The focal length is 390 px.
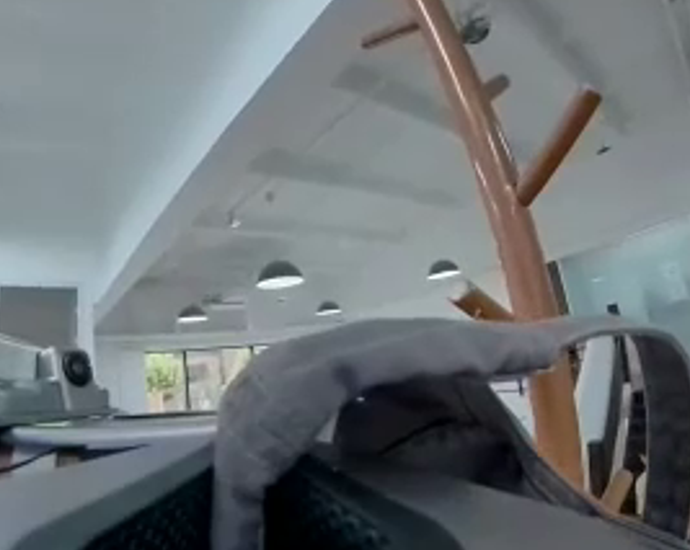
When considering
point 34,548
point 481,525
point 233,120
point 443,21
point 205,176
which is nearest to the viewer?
point 34,548

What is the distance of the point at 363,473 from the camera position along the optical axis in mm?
90

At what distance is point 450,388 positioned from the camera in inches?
4.54

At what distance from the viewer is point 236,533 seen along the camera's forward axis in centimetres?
8.5

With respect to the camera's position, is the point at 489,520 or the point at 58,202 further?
the point at 58,202

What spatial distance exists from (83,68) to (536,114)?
4.403 m

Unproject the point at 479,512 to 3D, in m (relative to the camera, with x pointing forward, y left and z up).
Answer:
(0.074, -0.029, -0.048)

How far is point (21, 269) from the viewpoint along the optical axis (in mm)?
3352

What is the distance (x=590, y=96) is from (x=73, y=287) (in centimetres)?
475.8

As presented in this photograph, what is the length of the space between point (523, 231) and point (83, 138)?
13.358 feet

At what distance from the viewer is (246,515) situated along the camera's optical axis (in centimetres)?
8.6

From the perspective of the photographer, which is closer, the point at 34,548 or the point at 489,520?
the point at 34,548

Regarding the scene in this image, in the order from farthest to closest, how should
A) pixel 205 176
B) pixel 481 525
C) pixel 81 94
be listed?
pixel 81 94 > pixel 205 176 > pixel 481 525

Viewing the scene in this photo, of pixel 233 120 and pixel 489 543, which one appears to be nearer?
pixel 489 543

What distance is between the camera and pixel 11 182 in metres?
3.282

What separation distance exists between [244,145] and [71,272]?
139.69 inches

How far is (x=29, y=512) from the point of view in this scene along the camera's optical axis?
0.053 meters

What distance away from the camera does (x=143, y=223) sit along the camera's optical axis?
224.5 centimetres

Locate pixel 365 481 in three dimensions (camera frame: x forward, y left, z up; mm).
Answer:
(86, -6, -47)

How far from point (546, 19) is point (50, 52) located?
3.865 m

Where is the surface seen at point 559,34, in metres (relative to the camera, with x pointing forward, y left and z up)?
(2.850, -1.875, 1.925)

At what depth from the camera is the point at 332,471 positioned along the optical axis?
8.9cm

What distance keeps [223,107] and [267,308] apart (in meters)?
5.603
